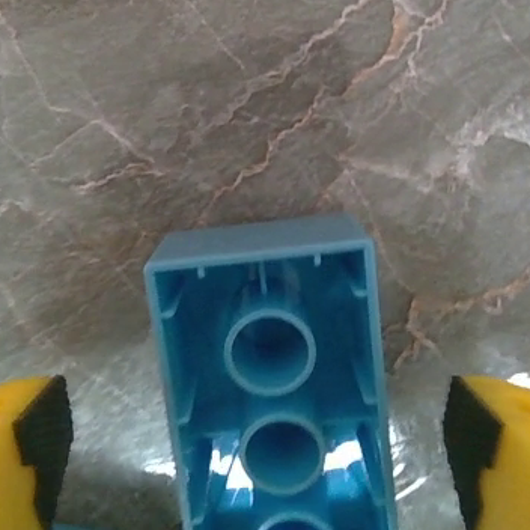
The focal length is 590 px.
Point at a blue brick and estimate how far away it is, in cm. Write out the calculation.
Position in the image: (264, 307)
Edges: (165, 399), (383, 379)
Span in pixels = sqrt((383 - 165)^2 + (399 - 379)^2) = 219 px
True span ≈ 3.1 cm
Distance = focal length * true span / span in pixels = 590 * 3.1 / 219 = 8.4 cm
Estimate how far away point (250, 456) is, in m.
0.087
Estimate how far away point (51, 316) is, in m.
0.107
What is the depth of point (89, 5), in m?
0.100
